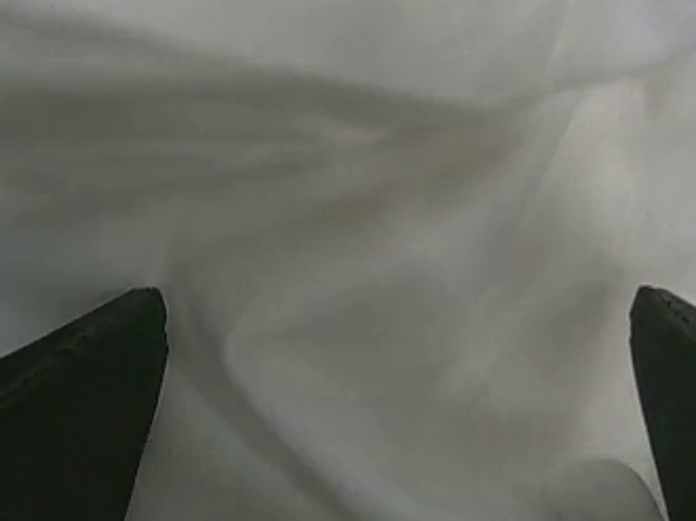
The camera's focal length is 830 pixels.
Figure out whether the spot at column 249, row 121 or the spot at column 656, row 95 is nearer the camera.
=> the spot at column 249, row 121
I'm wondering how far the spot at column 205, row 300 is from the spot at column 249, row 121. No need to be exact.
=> about 4 centimetres
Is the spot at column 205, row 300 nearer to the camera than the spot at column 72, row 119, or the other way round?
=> the spot at column 72, row 119
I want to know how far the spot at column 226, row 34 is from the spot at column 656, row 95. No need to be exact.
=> about 10 centimetres
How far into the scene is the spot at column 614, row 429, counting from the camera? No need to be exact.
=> about 17 centimetres
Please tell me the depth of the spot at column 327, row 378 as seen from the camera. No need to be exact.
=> about 14 centimetres
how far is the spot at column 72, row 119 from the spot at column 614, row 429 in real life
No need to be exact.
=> about 12 centimetres
